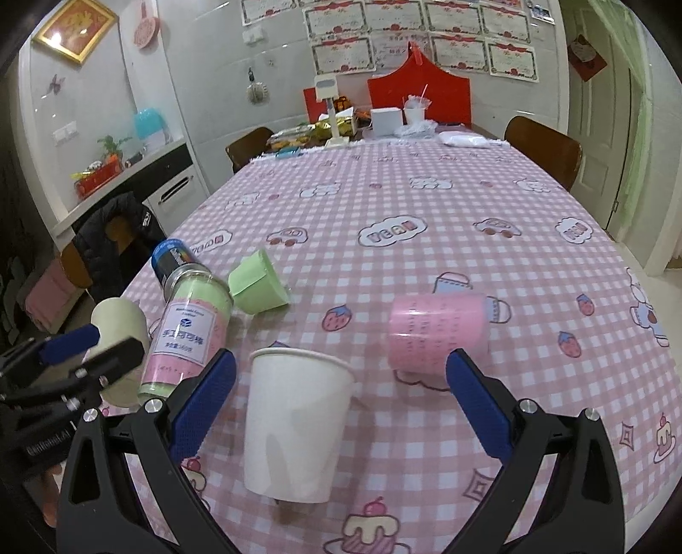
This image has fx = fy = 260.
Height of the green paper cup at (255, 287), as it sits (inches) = 2.3
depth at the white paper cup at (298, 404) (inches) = 5.1
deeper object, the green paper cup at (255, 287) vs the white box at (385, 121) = white box
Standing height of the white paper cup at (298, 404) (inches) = 2.8
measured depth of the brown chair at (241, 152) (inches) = 31.6
